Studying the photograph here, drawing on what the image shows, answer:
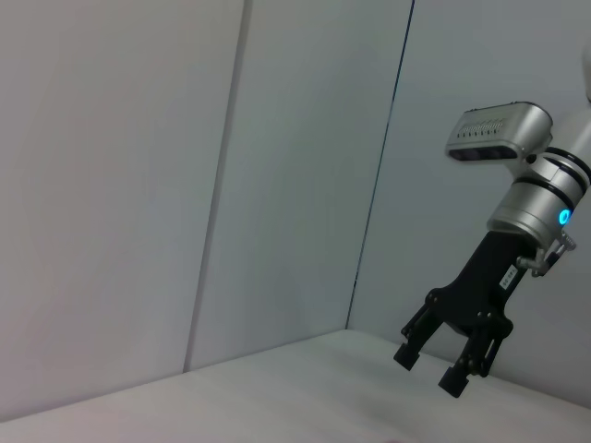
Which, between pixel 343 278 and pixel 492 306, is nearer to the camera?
pixel 492 306

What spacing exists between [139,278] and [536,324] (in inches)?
23.25

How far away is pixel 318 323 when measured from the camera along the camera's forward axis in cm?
89.8

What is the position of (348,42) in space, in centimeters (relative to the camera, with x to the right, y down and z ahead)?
(8.5, -25.9, 80.7)

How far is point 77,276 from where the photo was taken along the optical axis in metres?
0.505

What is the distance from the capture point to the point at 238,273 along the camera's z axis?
69.7cm

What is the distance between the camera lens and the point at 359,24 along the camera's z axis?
0.824m

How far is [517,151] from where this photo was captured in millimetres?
500

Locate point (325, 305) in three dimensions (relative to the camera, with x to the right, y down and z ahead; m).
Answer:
(0.059, 0.132, 0.908)

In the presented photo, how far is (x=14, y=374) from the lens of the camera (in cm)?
47.5

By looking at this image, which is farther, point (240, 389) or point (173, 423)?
point (240, 389)

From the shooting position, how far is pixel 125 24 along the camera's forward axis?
1.615 feet

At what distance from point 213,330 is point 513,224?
1.198 ft

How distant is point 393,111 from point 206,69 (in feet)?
1.516

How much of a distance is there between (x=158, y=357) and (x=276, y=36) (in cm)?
39.1

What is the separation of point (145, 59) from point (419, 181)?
547 mm

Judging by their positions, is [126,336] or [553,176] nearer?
[553,176]

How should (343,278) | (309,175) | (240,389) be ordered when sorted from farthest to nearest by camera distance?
1. (343,278)
2. (309,175)
3. (240,389)

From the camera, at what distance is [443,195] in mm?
911

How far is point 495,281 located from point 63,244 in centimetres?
37.0

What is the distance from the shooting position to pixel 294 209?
0.771m

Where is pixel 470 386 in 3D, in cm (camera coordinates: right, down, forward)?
(25.2, 22.6, 78.8)

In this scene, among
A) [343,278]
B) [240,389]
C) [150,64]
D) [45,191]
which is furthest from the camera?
[343,278]
